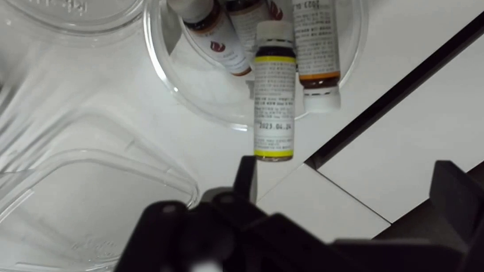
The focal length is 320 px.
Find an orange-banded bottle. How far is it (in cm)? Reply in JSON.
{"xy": [315, 33], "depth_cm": 18.0}
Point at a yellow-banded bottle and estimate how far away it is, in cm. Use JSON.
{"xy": [273, 105], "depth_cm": 18.8}
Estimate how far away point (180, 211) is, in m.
0.107
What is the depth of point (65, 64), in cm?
23.1
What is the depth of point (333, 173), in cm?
34.7
